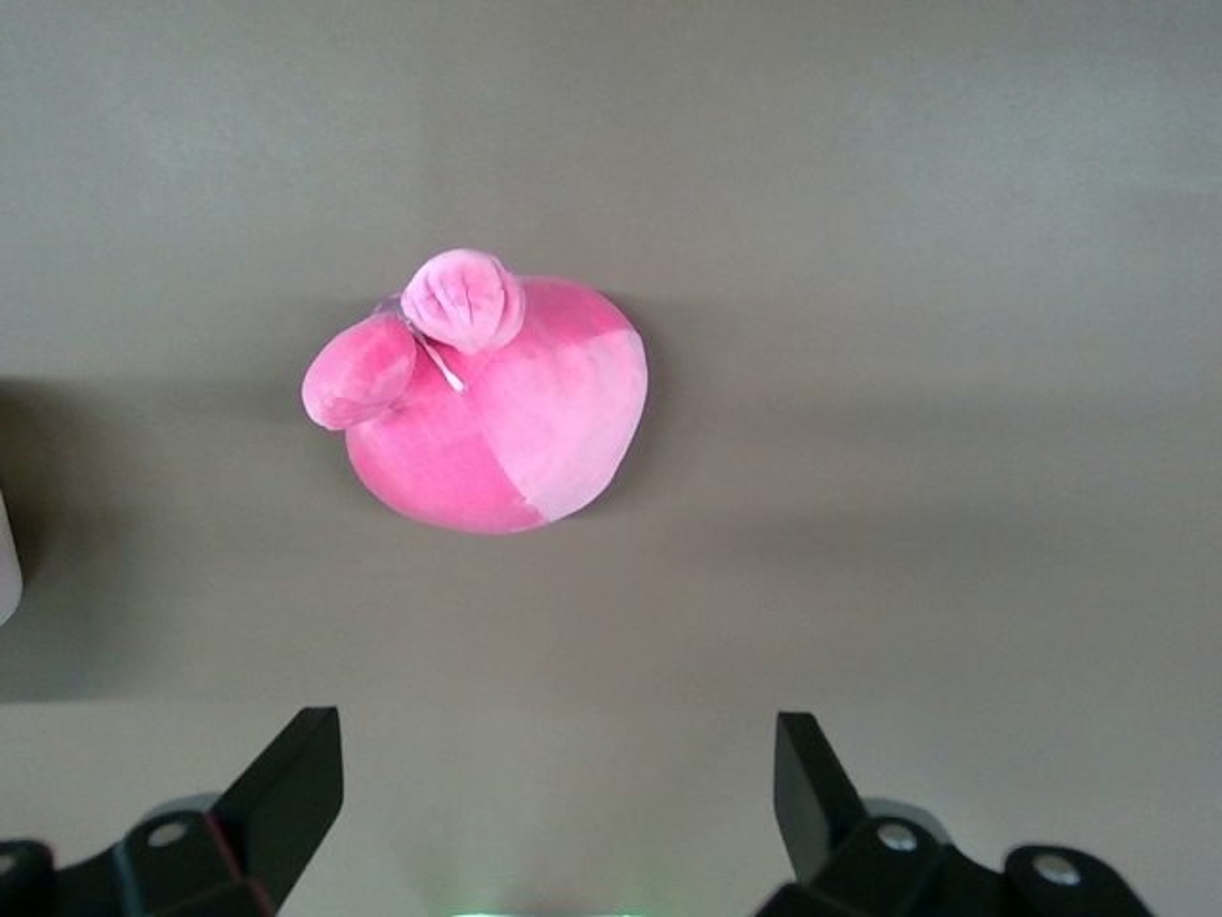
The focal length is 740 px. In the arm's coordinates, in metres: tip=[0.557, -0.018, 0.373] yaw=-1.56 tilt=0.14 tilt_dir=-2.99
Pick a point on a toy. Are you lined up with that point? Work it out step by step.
Toy: pixel (485, 396)
Spot straight below the gripper: (582, 451)
Offset right in the picture: about -0.048 m
Offset up in the picture: about 0.039 m
Picture right, in the arm's axes = (cos(yaw), sin(yaw)) = (cos(-1.56), sin(-1.56)) = (0.011, -1.000)
Picture up, in the arm's axes = (-sin(yaw), cos(yaw)) = (1.000, 0.011)
Move = offset right * picture right + offset up * picture up = -0.048 * (0.011, -1.000) + 0.039 * (1.000, 0.011) = (0.038, 0.048) m
New position = tip + move = (0.557, -0.018) + (0.038, 0.048) = (0.595, 0.030) m
Length of the move = sqrt(0.038^2 + 0.048^2) = 0.061 m
Lined up (within 0.02 m)? 0.061 >= 0.02, so no
